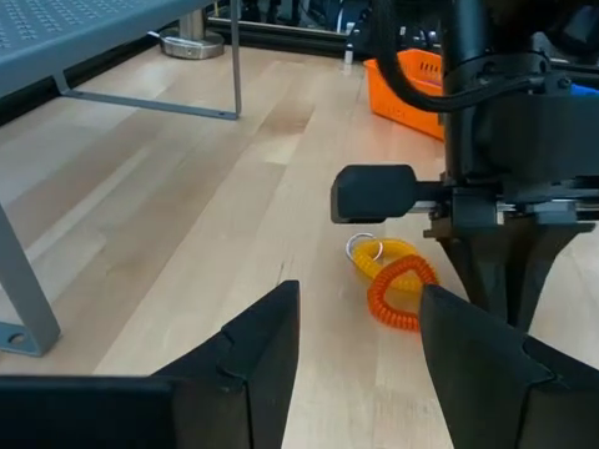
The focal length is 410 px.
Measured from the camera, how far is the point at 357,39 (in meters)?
0.658

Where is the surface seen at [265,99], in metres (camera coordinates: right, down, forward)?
(-0.043, -0.158, 0.513)

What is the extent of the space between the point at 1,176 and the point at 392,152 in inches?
13.97

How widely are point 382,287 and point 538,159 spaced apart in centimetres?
11.9

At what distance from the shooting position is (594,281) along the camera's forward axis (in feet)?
0.880

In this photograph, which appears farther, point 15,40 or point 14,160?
point 14,160

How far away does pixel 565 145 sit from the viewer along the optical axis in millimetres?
158

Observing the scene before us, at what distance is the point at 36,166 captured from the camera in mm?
369

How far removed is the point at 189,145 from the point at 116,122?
9.9cm

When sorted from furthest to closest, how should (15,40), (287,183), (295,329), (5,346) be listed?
(287,183) > (5,346) > (15,40) > (295,329)

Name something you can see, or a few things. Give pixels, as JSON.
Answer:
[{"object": "yellow ring", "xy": [372, 250]}]

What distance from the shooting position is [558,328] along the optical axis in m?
0.236

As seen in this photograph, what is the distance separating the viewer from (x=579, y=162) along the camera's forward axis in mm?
159

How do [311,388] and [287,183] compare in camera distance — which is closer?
[311,388]

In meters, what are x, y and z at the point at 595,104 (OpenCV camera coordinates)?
(0.116, -0.047, 0.152)

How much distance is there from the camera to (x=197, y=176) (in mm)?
363

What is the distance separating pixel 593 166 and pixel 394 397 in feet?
0.457

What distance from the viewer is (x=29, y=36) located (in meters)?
0.191
